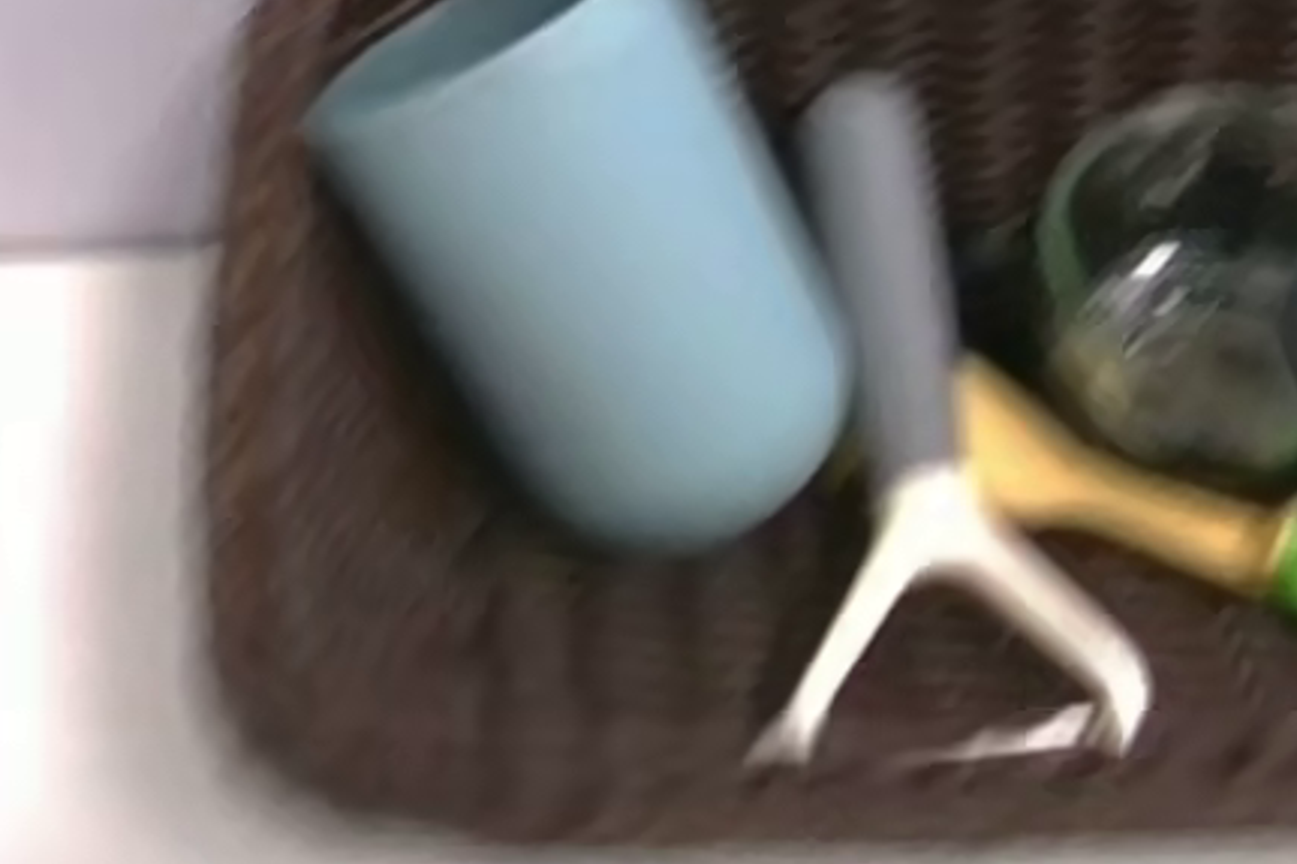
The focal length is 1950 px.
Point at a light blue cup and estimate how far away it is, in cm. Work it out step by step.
Pixel: (534, 142)
Edges: (442, 355), (772, 157)
Size in pixels = √((772 − 442)² + (355 − 157)²) = 385 px
Real size ≈ 7.2 cm
Depth = focal length × real size ÷ size in pixels = 1950 × 7.2 ÷ 385 = 36.5 cm
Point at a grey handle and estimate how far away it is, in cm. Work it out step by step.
Pixel: (856, 133)
Edges: (849, 80), (930, 466)
Size in pixels = √((930 − 849)² + (466 − 80)²) = 394 px
Real size ≈ 8.1 cm
Depth = focal length × real size ÷ size in pixels = 1950 × 8.1 ÷ 394 = 40.1 cm
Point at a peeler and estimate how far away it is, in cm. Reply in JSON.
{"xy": [949, 540], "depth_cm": 37.3}
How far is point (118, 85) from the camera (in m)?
0.451
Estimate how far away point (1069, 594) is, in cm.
38.9
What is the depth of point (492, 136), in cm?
33.5
